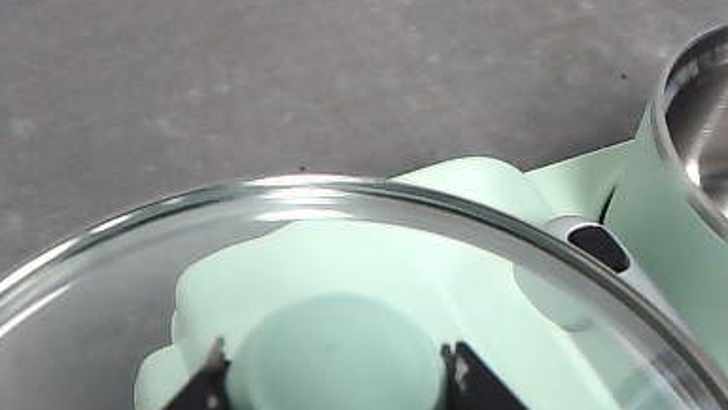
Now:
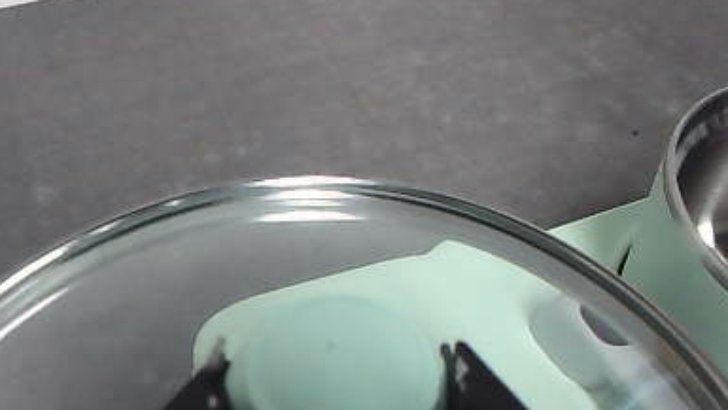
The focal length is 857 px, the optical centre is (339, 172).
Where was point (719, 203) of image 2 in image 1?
[707, 143]
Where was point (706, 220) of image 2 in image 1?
[693, 161]
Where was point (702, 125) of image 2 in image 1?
[692, 64]
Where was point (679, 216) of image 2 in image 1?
[667, 155]
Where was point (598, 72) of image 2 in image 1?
[588, 15]
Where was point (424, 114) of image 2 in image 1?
[411, 54]
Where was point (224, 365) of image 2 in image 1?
on the gripper
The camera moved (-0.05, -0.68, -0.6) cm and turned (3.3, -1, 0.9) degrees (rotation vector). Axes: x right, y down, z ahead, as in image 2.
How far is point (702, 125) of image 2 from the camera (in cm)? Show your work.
In image 1: (692, 64)
Lens distortion: small
With the camera's turn undone = (692, 64) rotated by (-3.3, 1, -0.9) degrees = (706, 108)
Shift in y = 108 - 125 = -17 px
Pixels from centre = 108 - 172 = -64 px
Depth = (focal length * move down - pixels from centre * move ahead) / shift = (857 * (-0.68) - (-64) * (-0.6)) / (-17) = (-582.76 - 38.4) / (-17) = -621.16 / (-17) = 36.5 cm
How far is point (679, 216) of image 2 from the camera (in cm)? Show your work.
In image 1: (667, 155)
Lens distortion: small
With the camera's turn undone = (667, 155) rotated by (-3.3, 1, -0.9) degrees = (684, 199)
Shift in y = 199 - 216 = -17 px
Pixels from centre = 199 - 172 = 27 px
Depth = (focal length * move down - pixels from centre * move ahead) / shift = (857 * (-0.68) - 27 * (-0.6)) / (-17) = (-582.76 - (-16.2)) / (-17) = -566.56 / (-17) = 33.3 cm
